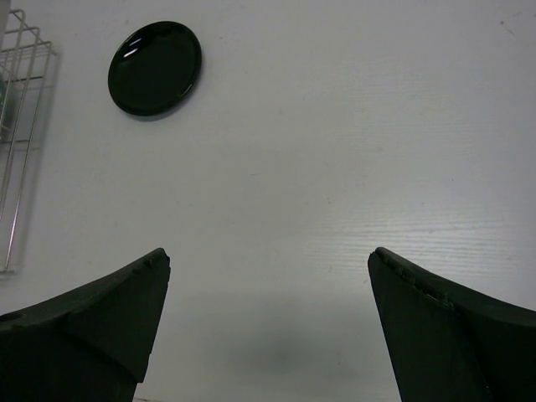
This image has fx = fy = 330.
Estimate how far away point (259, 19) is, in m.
0.454
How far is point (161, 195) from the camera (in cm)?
43.3
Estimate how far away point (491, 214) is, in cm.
33.3
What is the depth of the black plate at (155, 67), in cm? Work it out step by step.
True span ~ 14.7 cm
Edges: (118, 106), (192, 32)
Span in pixels = sqrt((192 - 118)**2 + (106 - 32)**2) = 105 px
Depth = focal length * true span / span in pixels = 330 * 14.7 / 105 = 46.2 cm
